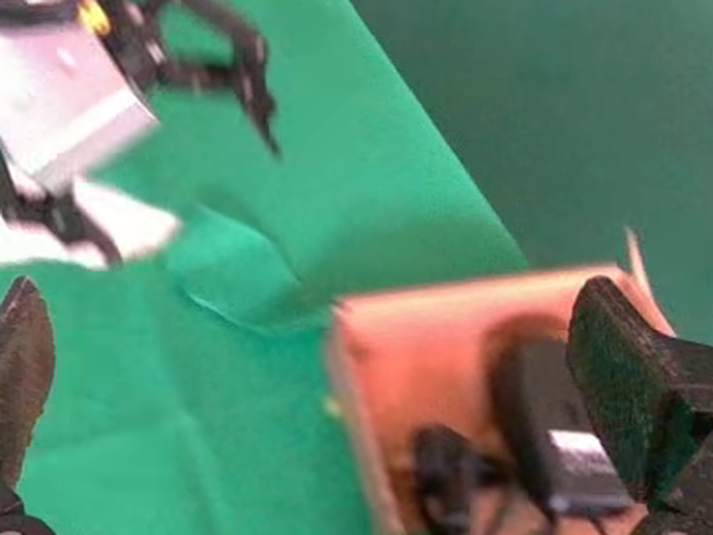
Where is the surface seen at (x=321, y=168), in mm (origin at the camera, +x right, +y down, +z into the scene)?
(-26, -68, 552)

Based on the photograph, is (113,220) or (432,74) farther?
(432,74)

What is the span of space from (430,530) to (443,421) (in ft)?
0.204

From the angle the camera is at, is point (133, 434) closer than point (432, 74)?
Yes

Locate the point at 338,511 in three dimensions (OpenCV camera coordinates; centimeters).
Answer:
(-1.0, 12.1, 40.2)

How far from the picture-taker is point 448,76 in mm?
1789

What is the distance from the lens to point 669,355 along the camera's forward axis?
126 millimetres

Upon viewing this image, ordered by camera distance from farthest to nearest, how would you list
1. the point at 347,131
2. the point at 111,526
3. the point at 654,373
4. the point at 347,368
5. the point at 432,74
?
the point at 432,74 > the point at 347,131 > the point at 347,368 > the point at 111,526 > the point at 654,373

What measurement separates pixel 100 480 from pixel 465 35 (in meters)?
1.690

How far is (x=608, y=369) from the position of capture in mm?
138

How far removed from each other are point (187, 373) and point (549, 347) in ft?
0.665

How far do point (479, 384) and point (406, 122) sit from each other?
0.754ft

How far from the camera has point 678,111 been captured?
191.9 cm

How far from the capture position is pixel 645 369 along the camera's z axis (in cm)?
12.5

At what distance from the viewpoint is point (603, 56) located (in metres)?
1.980

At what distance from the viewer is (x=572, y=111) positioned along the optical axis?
71.66 inches

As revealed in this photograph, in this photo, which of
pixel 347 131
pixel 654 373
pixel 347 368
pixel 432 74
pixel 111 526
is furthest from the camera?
pixel 432 74

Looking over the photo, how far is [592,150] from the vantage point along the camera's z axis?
1.754 metres

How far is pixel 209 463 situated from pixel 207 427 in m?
0.020

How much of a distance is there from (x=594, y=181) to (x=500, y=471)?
53.31 inches

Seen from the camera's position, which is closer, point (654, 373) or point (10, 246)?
point (654, 373)

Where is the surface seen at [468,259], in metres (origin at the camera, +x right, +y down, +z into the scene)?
(0.071, -0.006, 0.540)

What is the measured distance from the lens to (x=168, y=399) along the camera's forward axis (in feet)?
1.351
